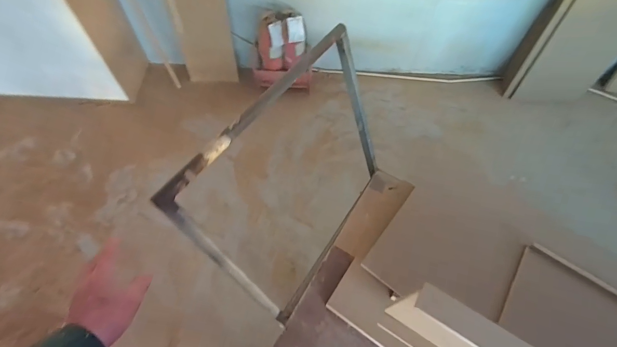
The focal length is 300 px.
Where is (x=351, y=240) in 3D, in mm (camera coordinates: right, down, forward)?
(156, 241, 1060)

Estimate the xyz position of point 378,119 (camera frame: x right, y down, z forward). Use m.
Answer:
(0.515, -0.400, 2.178)

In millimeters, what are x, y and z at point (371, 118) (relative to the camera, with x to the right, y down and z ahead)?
(465, -411, 2195)

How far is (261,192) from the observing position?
1683mm

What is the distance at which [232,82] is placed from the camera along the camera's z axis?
7.017ft

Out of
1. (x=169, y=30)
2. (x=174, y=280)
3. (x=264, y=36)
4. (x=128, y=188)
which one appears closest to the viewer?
(x=174, y=280)

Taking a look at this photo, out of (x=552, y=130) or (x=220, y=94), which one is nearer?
(x=552, y=130)

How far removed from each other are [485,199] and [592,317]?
825mm

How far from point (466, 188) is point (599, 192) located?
672 millimetres

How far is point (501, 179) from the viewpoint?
1832mm

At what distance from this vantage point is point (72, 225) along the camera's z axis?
158.0cm

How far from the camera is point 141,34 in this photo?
6.648 ft

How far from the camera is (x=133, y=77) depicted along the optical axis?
2.105 m

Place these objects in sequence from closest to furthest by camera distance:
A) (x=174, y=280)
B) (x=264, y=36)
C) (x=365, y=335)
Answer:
(x=365, y=335) → (x=174, y=280) → (x=264, y=36)

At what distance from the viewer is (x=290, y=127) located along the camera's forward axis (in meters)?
2.165

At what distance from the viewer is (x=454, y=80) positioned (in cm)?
229.9

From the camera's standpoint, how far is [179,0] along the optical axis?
1760 mm

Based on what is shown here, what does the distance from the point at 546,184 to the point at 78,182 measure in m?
2.614

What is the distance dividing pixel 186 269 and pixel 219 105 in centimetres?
122.3

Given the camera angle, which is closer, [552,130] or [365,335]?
[365,335]

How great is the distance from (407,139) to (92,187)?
6.699 feet

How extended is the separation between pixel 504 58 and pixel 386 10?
2.982ft

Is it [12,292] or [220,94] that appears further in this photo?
[220,94]
